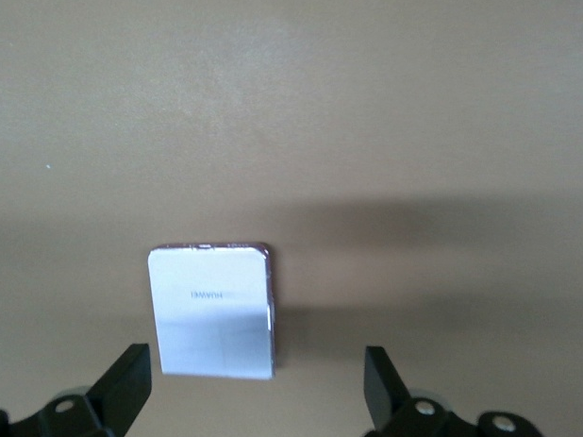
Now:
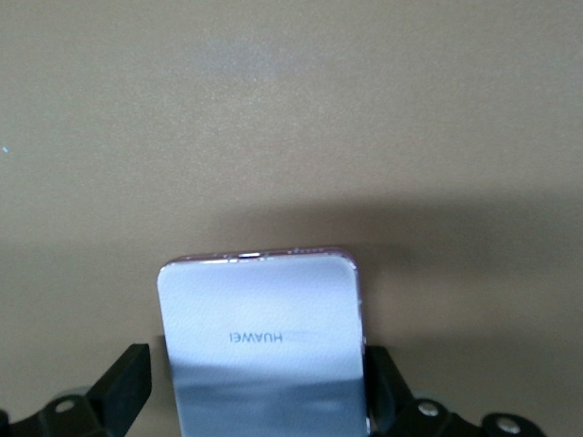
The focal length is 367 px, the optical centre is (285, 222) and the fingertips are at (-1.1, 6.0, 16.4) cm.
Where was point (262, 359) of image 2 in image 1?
[210, 308]
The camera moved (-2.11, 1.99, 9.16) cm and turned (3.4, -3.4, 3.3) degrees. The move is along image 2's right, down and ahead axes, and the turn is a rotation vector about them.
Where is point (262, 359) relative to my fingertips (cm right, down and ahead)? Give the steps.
In image 1: (210, 308)
Lens distortion: small
Corrected for the turn = (210, 308) rotated by (-3.4, 3.4, -3.3) degrees = (237, 334)
Shift in x = 237 - 262 = -25 px
Pixels from centre = 237 - 285 = -48 px
Depth = (focal length * move right - pixels from centre * move ahead) / shift = (367 * (-2.11) - (-48) * 9.16) / (-25) = (-774.37 - (-439.68)) / (-25) = -334.69 / (-25) = 13.4 cm
Right of the camera = (x - centre x) * depth / focal length = (262 - 285) * 13.4 / 367 = -0.8 cm
Down from the camera = (y - centre y) * depth / focal length = (359 - 222) * 13.4 / 367 = 5.0 cm
Offset = (right, down, depth) - fingertips = (-0.8, 5.0, 13.4) - (-1.1, 6.0, 16.4) = (0.3, -1.0, -3.0) cm
Between the fingers? maybe
